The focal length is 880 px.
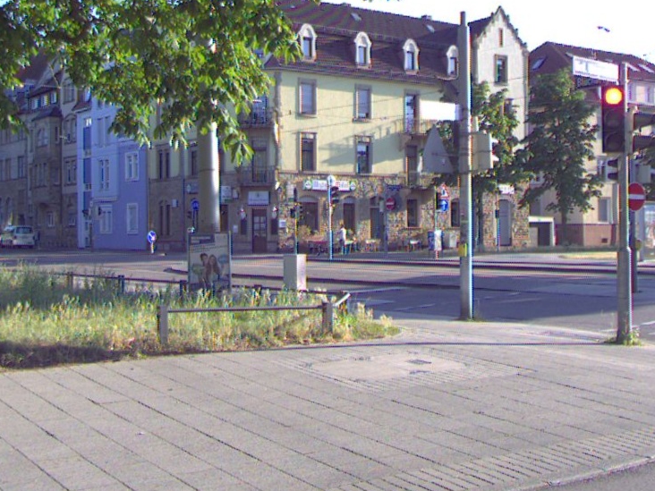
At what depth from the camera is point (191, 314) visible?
10.4 m

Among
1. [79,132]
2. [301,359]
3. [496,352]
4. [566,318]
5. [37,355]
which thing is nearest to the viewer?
[37,355]

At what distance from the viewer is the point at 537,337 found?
1073 centimetres

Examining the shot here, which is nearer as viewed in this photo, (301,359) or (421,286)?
(301,359)

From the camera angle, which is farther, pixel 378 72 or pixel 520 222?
pixel 520 222

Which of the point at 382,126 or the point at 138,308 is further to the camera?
the point at 382,126

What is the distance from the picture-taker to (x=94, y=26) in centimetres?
1199

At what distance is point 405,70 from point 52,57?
167ft

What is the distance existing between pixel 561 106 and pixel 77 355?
148 feet

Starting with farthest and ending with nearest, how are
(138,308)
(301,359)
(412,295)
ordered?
(412,295)
(138,308)
(301,359)

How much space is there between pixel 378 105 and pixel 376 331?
5125 cm

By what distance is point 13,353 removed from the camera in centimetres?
778

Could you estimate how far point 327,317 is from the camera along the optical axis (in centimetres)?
1017

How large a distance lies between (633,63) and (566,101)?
115 ft

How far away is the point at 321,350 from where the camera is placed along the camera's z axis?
28.5ft

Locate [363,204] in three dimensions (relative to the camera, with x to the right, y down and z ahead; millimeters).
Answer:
(2306, -2674, 59727)

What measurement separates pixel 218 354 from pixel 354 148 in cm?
5165

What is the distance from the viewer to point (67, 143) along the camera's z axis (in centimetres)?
7635

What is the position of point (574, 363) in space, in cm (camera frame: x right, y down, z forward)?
(233, 108, 868)

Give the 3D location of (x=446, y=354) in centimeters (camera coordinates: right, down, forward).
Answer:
(116, 103, 891)

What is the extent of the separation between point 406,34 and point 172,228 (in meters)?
21.1

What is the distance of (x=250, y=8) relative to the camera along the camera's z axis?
9.96m

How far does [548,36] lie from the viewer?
8065 centimetres
